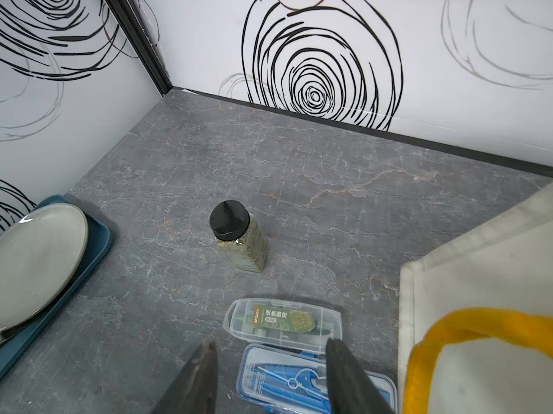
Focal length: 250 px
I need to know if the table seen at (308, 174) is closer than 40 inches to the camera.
yep
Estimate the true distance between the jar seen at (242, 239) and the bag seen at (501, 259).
about 8.4 inches
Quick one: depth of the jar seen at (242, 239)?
about 10.7 inches
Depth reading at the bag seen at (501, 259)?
about 6.4 inches
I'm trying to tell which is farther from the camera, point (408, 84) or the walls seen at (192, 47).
the walls seen at (192, 47)
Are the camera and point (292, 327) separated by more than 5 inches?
yep
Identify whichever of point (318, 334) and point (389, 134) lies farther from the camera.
point (389, 134)
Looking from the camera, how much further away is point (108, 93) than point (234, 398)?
about 11.9 inches
